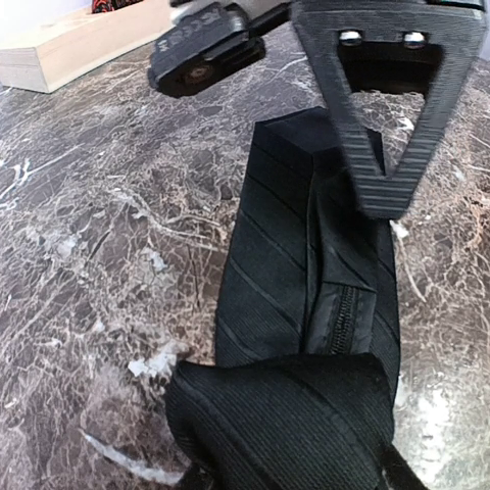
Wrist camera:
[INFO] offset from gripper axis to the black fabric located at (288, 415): left 0.3cm / up 2.9cm
